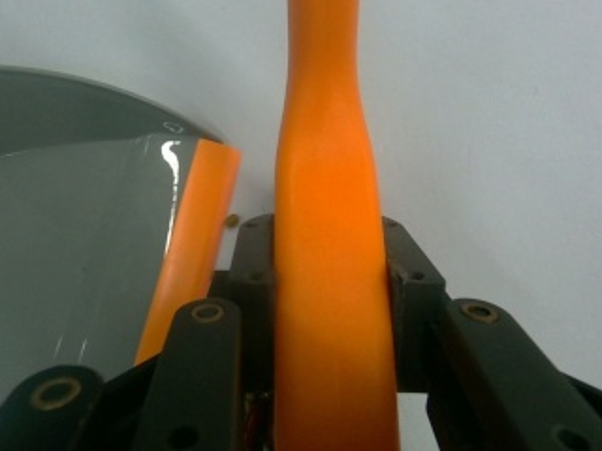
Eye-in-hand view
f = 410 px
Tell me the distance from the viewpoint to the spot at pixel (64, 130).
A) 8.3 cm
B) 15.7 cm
B)
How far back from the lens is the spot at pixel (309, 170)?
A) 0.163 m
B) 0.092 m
B)
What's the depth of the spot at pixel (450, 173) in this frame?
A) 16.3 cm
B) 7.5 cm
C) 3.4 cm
A)
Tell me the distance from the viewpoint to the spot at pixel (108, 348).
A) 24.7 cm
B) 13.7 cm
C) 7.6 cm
B)
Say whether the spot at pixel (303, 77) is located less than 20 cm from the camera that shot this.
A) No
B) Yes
B)
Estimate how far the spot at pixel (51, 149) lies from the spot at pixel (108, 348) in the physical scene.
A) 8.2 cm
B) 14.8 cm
A)
